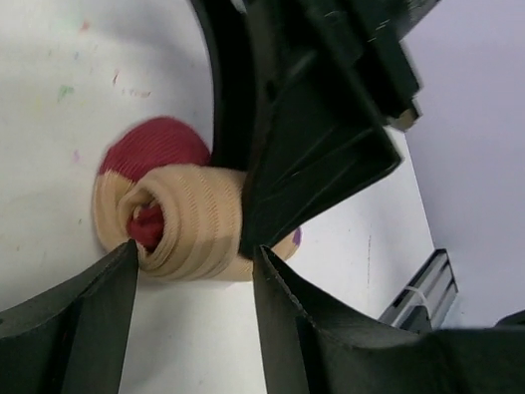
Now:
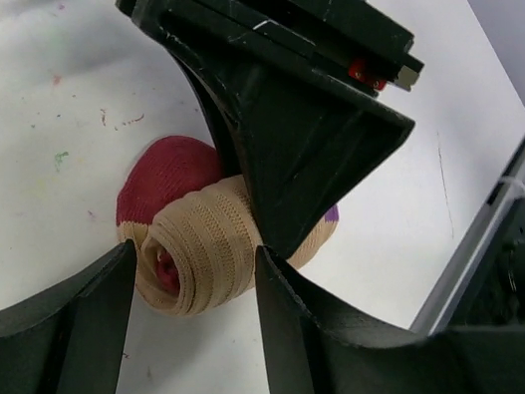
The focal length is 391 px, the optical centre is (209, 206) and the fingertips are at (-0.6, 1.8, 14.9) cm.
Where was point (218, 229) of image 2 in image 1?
[213, 203]
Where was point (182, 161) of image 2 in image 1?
[180, 140]
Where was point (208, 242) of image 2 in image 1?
[203, 212]
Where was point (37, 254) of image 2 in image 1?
[11, 167]
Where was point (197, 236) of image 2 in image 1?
[195, 202]
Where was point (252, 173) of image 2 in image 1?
[265, 154]
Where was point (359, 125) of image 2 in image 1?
[359, 147]
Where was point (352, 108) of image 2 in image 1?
[366, 123]
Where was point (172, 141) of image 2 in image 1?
[173, 122]
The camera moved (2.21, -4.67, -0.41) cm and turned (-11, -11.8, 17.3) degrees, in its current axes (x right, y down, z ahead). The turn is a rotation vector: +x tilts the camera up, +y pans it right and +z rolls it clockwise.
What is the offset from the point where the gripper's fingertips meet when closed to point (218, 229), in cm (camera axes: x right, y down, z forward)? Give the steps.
Same point in image 1: (213, 203)
Lens distortion: small
Corrected for the turn = (213, 203) rotated by (11, 11.8, -17.3) degrees = (282, 113)
Disparity in y = 113 - 229 = -116 px
Pixels from centre = 113 - 206 = -93 px
Depth = (focal length * move down - pixels from centre * move ahead) / disparity = (391 * (-4.67) - (-93) * (-0.41)) / (-116) = (-1825.97 - 38.13) / (-116) = -1864.1 / (-116) = 16.1 cm
Right of the camera = (x - centre x) * depth / focal length = (218 - 209) * 16.1 / 391 = 0.4 cm
Down from the camera = (y - centre y) * depth / focal length = (229 - 206) * 16.1 / 391 = 0.9 cm
From the fingertips = (right, down, depth) - fingertips = (0.4, 0.9, 16.1) - (-0.6, 1.8, 14.9) = (1.0, -0.9, 1.2) cm
Between the fingers? maybe
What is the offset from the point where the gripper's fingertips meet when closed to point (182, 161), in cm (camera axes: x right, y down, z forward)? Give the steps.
Same point in image 1: (180, 140)
Lens distortion: small
Corrected for the turn = (180, 140) rotated by (11, 11.8, -17.3) degrees = (229, 60)
Disparity in y = 60 - 161 = -101 px
Pixels from centre = 60 - 206 = -146 px
Depth = (focal length * move down - pixels from centre * move ahead) / disparity = (391 * (-4.67) - (-146) * (-0.41)) / (-101) = (-1825.97 - 59.86) / (-101) = -1885.83 / (-101) = 18.7 cm
Right of the camera = (x - centre x) * depth / focal length = (182 - 209) * 18.7 / 391 = -1.3 cm
Down from the camera = (y - centre y) * depth / focal length = (161 - 206) * 18.7 / 391 = -2.2 cm
From the fingertips = (right, down, depth) - fingertips = (-1.3, -2.2, 18.7) - (-0.6, 1.8, 14.9) = (-0.7, -4.0, 3.8) cm
Between the fingers? no
